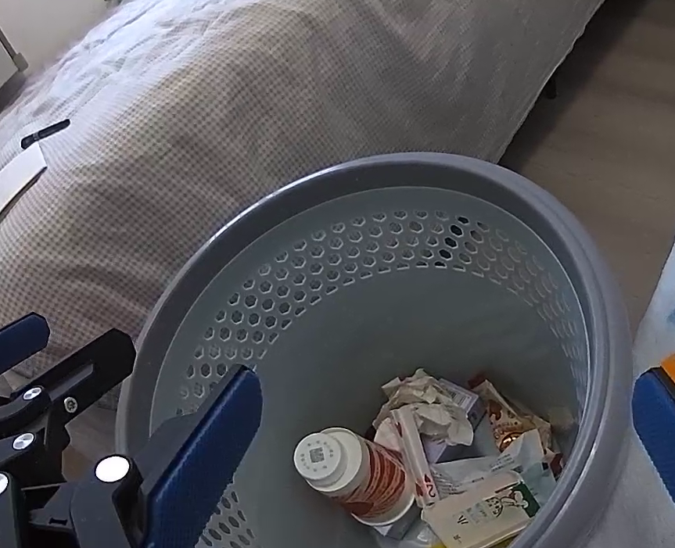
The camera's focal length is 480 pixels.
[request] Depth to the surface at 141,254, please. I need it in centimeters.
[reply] 44.9 centimeters.
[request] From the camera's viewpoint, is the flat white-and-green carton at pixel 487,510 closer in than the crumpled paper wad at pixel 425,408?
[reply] Yes.
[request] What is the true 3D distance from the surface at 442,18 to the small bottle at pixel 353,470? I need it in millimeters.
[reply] 557 millimeters.
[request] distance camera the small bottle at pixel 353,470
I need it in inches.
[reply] 12.8 inches.
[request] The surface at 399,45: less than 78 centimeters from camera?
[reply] Yes.
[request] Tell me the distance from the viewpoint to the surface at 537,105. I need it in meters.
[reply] 0.933 meters.
